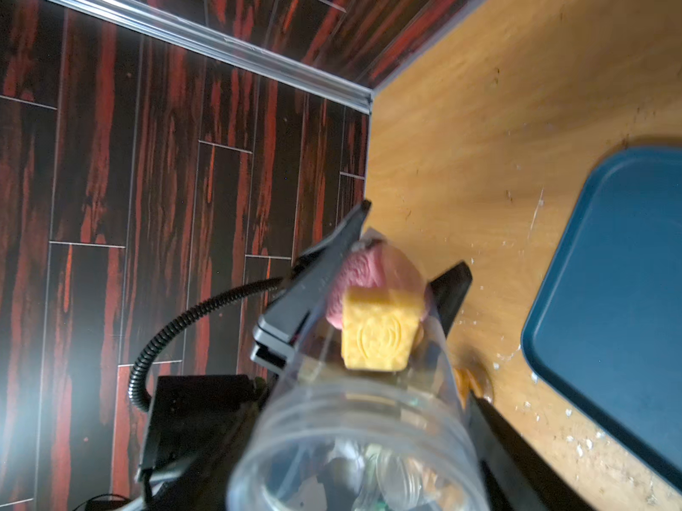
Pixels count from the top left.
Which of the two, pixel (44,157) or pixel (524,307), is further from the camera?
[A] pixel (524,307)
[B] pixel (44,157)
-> B
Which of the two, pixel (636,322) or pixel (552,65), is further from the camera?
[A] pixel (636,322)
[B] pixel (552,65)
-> B
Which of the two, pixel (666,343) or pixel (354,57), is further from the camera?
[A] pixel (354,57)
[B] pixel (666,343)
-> A
